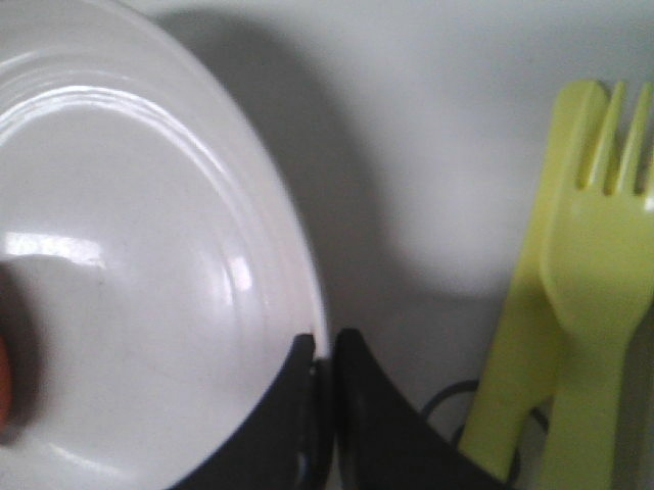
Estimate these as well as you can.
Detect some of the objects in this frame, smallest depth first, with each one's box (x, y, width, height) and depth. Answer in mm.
yellow plastic fork: [539, 83, 115, 407]; 111 mm
yellow plastic fork: [459, 81, 149, 400]; 117 mm
white plate: [0, 0, 327, 490]; 154 mm

